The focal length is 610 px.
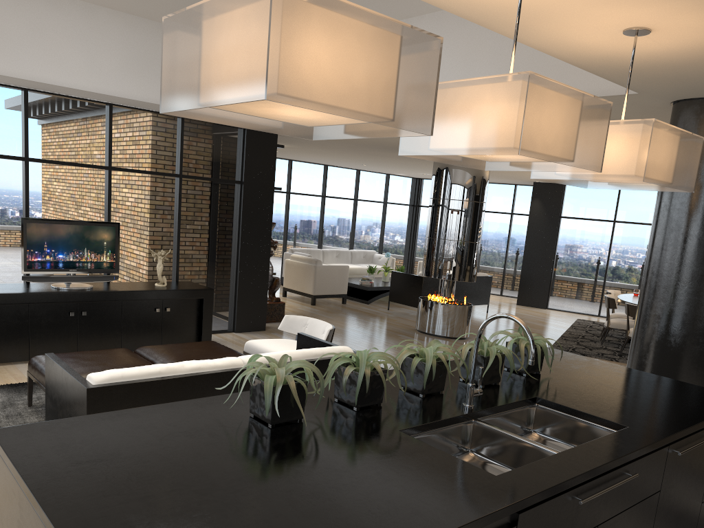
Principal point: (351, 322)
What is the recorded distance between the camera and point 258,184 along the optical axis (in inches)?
320

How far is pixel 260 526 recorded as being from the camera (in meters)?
1.45

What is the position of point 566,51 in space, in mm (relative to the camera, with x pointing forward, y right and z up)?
(3206, 1135, 1427)

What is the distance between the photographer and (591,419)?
255cm

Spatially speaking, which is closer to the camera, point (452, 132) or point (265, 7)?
point (265, 7)

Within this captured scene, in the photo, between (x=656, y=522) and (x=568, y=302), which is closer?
(x=656, y=522)

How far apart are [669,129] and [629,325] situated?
7087 millimetres

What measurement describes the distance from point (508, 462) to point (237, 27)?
5.78 ft

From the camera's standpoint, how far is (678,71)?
11.1ft

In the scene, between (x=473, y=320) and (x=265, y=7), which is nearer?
(x=265, y=7)

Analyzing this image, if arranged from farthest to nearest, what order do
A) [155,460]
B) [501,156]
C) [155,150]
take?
1. [155,150]
2. [501,156]
3. [155,460]

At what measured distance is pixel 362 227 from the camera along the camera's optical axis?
14.9 meters

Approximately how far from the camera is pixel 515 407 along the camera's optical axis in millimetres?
2637

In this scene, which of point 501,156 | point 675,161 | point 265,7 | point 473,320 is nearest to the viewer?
point 265,7

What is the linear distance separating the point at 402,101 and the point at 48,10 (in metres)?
5.59

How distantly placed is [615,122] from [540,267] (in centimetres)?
1124

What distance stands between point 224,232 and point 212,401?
6075mm

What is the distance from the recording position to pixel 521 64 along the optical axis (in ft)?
15.3

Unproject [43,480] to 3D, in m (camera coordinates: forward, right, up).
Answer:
(1.57, -0.80, -0.41)

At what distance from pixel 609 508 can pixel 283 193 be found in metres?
11.9

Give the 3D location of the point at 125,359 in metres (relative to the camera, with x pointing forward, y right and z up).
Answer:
(4.86, -1.81, -0.30)

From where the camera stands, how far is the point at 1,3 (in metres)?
5.44

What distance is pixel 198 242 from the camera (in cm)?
784
